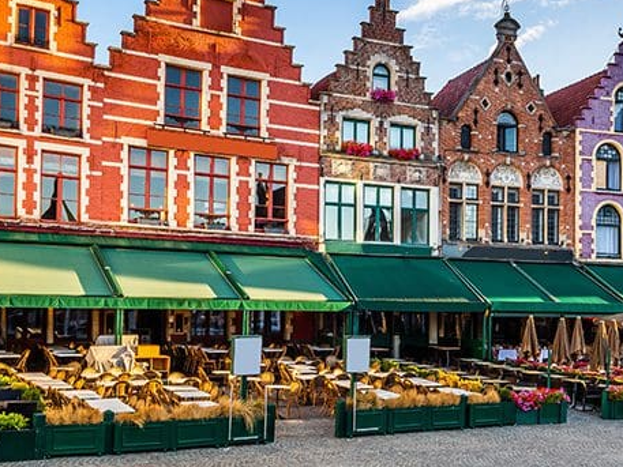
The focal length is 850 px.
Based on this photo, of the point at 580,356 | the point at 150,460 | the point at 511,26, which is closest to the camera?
the point at 150,460

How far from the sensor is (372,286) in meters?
25.6

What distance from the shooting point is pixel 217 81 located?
26.8 meters

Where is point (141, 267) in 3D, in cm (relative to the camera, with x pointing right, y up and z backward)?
(-457, -92, -2357)

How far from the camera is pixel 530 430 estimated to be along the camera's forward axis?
671 inches

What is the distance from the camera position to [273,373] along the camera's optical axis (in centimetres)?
2114

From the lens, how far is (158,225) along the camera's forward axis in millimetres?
25705

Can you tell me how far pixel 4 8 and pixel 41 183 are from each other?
492 cm

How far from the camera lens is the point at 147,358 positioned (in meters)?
23.0

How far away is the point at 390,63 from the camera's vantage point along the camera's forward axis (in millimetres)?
28596

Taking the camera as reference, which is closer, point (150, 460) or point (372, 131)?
point (150, 460)

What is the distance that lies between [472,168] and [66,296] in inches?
583

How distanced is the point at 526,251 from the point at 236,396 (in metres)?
15.5

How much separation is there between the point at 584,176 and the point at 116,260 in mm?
17427

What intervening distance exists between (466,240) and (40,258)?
14113 millimetres

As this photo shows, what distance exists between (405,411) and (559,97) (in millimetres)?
22766

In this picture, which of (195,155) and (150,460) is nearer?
(150,460)

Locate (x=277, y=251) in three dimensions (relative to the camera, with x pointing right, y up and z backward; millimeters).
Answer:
(-1022, -548, -26635)

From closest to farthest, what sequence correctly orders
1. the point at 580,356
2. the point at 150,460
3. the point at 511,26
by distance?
the point at 150,460
the point at 580,356
the point at 511,26

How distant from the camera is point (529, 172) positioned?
3057 centimetres

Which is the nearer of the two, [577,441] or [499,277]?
[577,441]

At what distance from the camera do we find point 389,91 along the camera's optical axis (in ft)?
93.6

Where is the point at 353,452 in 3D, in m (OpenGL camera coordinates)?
(0.74, -3.77, -14.66)
